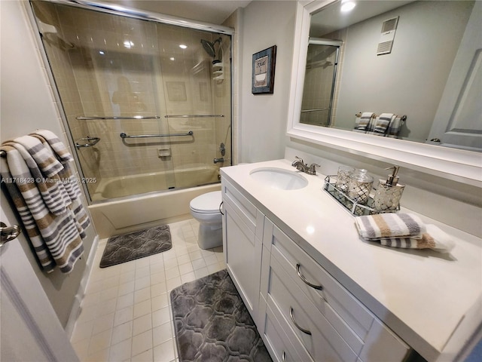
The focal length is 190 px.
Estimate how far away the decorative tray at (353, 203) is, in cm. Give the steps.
Endpoints: (323, 188), (400, 208)
Real size ≈ 33.9 cm
Size in the image = √((400 − 323)² + (208 − 188)²) = 80 px
Depth = focal length × real size ÷ size in the image = 190 × 33.9 ÷ 80 = 80.5 cm
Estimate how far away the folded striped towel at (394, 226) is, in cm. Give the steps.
Endpoints: (356, 228), (424, 224)
Real size ≈ 21.2 cm
Size in the image = √((424 − 356)² + (228 − 224)²) = 68 px
Depth = focal length × real size ÷ size in the image = 190 × 21.2 ÷ 68 = 59.2 cm
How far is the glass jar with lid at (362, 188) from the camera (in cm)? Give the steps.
Endpoints: (362, 168), (362, 204)
Real size ≈ 15.6 cm
Size in the image = 204 − 168 = 36 px
Depth = focal length × real size ÷ size in the image = 190 × 15.6 ÷ 36 = 82.3 cm
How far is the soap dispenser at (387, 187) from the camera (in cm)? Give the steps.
Endpoints: (395, 165), (383, 212)
Real size ≈ 19.0 cm
Size in the image = √((395 − 383)² + (212 − 165)²) = 49 px
Depth = focal length × real size ÷ size in the image = 190 × 19.0 ÷ 49 = 73.7 cm
